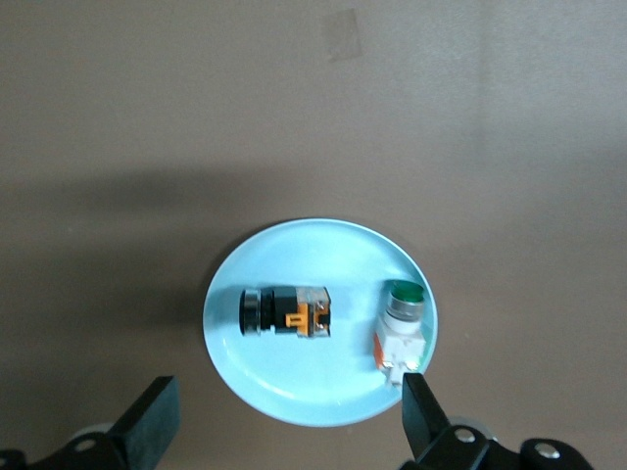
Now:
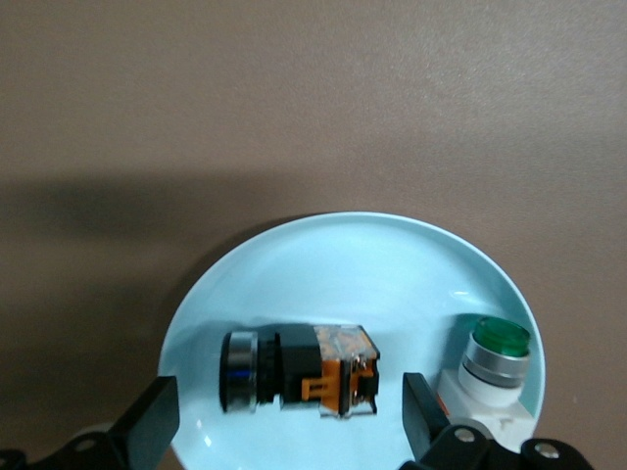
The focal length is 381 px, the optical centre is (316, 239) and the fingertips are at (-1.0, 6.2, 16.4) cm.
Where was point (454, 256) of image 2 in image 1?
[381, 244]
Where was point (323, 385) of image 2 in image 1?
[298, 319]
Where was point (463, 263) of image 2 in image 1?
[386, 249]
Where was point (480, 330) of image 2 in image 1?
[395, 289]
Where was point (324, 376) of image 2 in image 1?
[299, 313]
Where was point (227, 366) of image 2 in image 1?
[243, 308]
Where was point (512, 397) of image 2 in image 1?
[413, 327]
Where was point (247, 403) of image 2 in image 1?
[255, 329]
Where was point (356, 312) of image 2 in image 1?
[322, 278]
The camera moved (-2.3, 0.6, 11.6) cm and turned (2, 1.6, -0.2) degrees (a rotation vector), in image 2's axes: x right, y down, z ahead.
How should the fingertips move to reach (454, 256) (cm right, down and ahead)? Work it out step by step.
Match in image 1: (381, 244)
Lens distortion: small
Without the rotation = (381, 244) rotated by (-2, -1.6, 0.2) degrees = (370, 257)
Shift in x = 370 − 454 = -84 px
Pixels from centre = 370 − 316 = 54 px
Depth = (focal length × move right − pixels from centre × move ahead) ÷ shift = (381 × (-2.3) − 54 × 11.6) ÷ (-84) = (-876.3 − 626.4) ÷ (-84) = -1502.7 ÷ (-84) = 17.9 cm
Right of the camera = (x − centre x) × depth ÷ focal length = (454 − 316) × 17.9 ÷ 381 = 6.5 cm
Down from the camera = (y − centre y) × depth ÷ focal length = (256 − 239) × 17.9 ÷ 381 = 0.8 cm
From the fingertips = (right, down, depth) − fingertips = (6.5, 0.8, 17.9) − (-1.0, 6.2, 16.4) = (7.5, -5.4, 1.5) cm
Is that point where the fingertips would close? no
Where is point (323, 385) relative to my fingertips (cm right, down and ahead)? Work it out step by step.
Match in image 1: (298, 319)
Lens distortion: small
Without the rotation = (298, 319) rotated by (-2, -1.6, 0.2) degrees = (287, 333)
Shift in y = 333 − 385 = -52 px
Pixels from centre = 333 − 239 = 94 px
Depth = (focal length × move down − pixels from centre × move ahead) ÷ shift = (381 × 0.6 − 94 × 11.6) ÷ (-52) = (228.6 − 1090.4) ÷ (-52) = -861.8 ÷ (-52) = 16.6 cm
Right of the camera = (x − centre x) × depth ÷ focal length = (323 − 316) × 16.6 ÷ 381 = 0.3 cm
Down from the camera = (y − centre y) × depth ÷ focal length = (385 − 239) × 16.6 ÷ 381 = 6.4 cm
From the fingertips = (right, down, depth) − fingertips = (0.3, 6.4, 16.6) − (-1.0, 6.2, 16.4) = (1.3, 0.2, 0.2) cm
Is that point where the fingertips would close? yes
